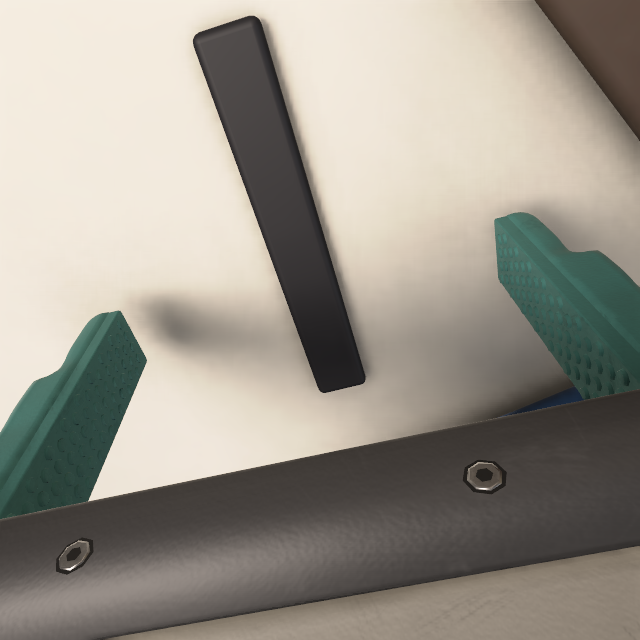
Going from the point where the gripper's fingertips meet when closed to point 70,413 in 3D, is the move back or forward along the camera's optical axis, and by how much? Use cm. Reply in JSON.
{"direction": "back", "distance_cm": 3.5}

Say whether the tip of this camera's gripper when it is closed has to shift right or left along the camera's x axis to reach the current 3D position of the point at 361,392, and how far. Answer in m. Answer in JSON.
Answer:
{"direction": "right", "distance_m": 0.019}

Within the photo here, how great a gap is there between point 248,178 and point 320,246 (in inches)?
1.15

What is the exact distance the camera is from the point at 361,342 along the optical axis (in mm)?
180

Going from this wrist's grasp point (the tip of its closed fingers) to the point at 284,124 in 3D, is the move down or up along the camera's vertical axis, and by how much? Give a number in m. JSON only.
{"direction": "up", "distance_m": 0.044}

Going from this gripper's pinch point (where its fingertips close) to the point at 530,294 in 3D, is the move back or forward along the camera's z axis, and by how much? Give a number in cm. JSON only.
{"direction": "back", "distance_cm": 2.8}

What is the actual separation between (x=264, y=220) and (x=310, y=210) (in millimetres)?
14

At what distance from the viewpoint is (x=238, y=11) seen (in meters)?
0.126

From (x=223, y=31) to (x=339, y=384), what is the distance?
115mm

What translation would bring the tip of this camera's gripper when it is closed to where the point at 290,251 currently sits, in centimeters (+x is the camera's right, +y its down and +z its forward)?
(-0.6, -1.3, 0.3)

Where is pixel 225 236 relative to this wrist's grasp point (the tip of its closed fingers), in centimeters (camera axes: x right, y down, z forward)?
(-2.6, -1.8, 0.5)

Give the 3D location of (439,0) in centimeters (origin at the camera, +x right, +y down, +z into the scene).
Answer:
(3.0, -7.9, 12.6)

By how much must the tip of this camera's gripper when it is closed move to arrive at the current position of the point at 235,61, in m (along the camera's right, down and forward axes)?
(-0.018, -0.057, -0.025)

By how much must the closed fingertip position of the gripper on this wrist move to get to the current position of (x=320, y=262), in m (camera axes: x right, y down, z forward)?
(0.004, -0.010, 0.005)

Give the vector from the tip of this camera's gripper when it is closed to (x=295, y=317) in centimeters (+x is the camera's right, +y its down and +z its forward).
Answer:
(-0.5, 0.7, 1.6)

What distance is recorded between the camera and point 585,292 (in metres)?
0.102

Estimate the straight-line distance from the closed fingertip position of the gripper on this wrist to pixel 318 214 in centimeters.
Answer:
2.5

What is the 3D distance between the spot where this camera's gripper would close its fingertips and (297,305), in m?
0.014

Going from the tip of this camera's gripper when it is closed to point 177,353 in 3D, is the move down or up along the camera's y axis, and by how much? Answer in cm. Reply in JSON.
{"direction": "down", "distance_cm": 2.0}

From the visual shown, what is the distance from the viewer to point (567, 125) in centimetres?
14.3
